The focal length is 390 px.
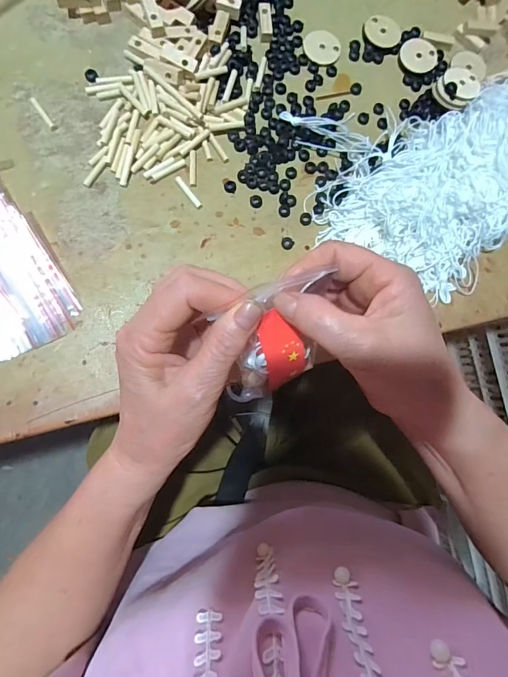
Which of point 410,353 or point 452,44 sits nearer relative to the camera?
point 410,353

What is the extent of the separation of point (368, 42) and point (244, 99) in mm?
132

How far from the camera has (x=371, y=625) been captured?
0.739 ft

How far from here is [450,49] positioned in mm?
365

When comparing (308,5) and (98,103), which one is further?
(308,5)

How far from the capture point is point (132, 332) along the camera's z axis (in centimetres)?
20.8

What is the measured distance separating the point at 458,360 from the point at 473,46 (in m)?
0.464

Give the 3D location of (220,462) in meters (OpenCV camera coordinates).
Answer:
(-0.038, 0.142, 0.444)

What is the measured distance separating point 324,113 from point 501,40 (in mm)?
197

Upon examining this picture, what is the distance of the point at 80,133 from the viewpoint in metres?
0.318

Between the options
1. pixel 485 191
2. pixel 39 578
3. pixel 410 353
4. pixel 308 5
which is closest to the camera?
pixel 410 353

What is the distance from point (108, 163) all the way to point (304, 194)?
0.537 ft

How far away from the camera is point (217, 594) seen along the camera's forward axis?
254 mm

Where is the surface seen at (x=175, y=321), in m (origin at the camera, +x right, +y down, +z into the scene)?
(-0.042, -0.009, 0.207)

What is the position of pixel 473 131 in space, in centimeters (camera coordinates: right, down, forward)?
(18.1, -17.0, 31.8)

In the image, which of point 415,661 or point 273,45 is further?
point 273,45

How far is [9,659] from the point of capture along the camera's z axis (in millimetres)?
250

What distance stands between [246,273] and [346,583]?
23.2 cm

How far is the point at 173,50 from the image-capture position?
31.8 cm

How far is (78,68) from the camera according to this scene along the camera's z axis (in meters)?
0.326

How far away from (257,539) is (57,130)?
1.199 ft

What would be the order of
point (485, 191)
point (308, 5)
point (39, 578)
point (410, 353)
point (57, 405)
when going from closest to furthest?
1. point (410, 353)
2. point (39, 578)
3. point (57, 405)
4. point (485, 191)
5. point (308, 5)

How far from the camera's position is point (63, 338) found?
0.973 feet
